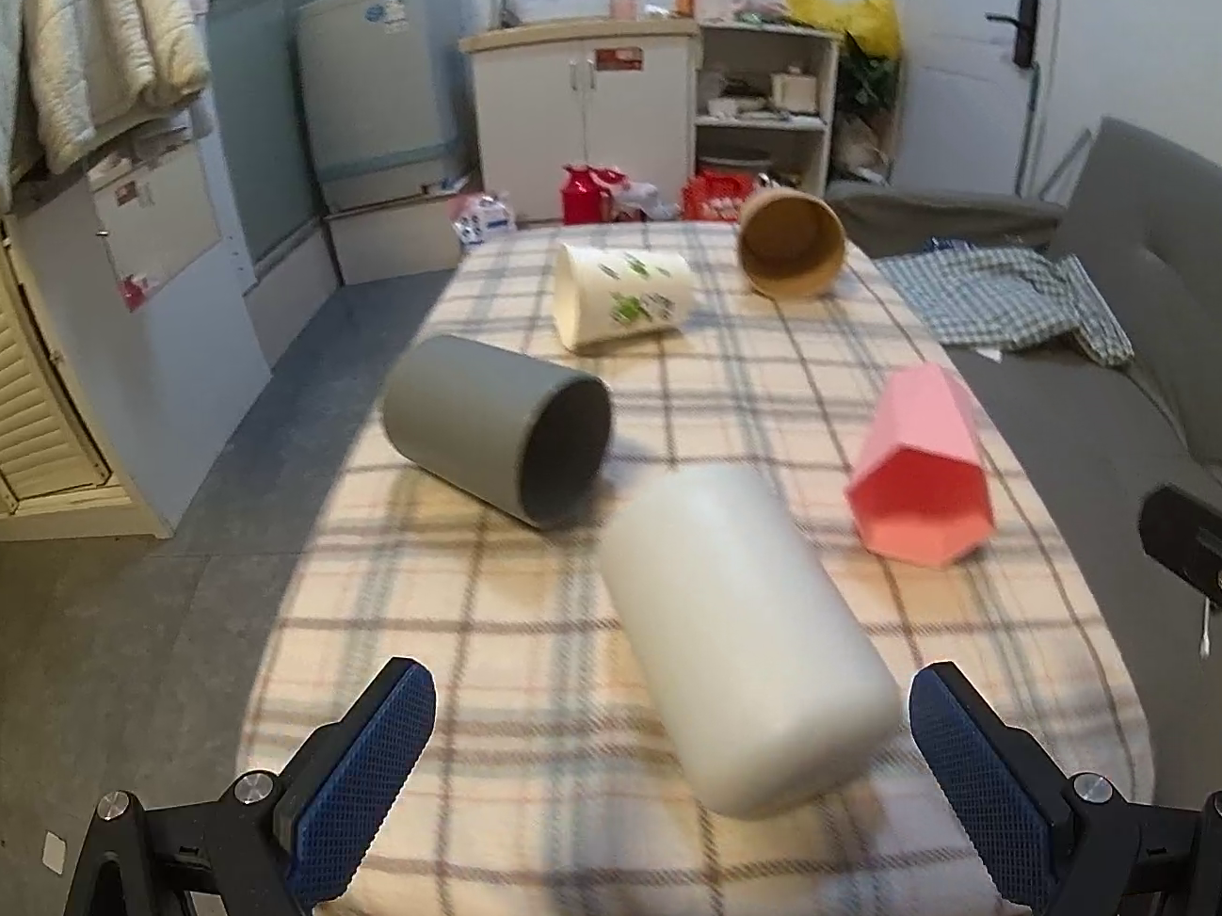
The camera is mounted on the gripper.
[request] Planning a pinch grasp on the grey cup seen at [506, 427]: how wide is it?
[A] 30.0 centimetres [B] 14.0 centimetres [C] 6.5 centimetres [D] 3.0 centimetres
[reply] [C]
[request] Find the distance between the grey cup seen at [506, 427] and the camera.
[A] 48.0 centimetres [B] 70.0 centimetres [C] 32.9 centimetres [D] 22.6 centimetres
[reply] [D]
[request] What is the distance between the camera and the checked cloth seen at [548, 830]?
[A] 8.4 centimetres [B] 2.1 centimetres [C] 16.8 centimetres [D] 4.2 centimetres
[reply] [C]
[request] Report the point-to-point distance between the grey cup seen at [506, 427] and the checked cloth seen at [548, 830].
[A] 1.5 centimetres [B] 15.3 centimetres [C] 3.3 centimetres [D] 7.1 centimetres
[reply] [B]
